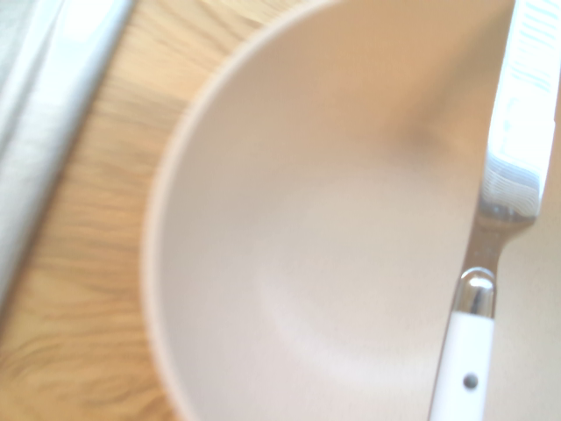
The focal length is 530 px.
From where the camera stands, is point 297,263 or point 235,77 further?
point 297,263

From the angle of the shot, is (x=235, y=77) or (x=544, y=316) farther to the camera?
(x=544, y=316)

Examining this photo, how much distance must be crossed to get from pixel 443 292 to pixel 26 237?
0.596 ft

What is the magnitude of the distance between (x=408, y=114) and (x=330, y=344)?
104mm

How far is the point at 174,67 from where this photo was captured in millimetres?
235

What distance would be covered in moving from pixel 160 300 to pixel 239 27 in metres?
0.135

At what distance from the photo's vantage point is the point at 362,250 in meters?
0.235

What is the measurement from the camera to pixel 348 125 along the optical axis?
0.223 m

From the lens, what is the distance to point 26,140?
0.744 ft

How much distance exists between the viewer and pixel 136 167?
23.3 cm

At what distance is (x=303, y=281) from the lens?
9.16 inches

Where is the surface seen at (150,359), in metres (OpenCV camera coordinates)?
(-0.057, 0.067, 0.232)

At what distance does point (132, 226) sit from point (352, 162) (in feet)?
0.329

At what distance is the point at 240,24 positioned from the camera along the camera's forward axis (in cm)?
23.7

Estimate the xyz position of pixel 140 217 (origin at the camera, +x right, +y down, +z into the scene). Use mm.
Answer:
(-62, 5, 233)

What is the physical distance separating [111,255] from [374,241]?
0.115 m

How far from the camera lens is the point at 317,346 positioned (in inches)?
9.07

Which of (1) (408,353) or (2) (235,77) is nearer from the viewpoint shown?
(2) (235,77)

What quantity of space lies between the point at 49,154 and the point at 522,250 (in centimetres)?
21.0

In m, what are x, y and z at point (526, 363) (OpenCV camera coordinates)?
(0.108, 0.070, 0.237)

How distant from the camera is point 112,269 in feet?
0.759
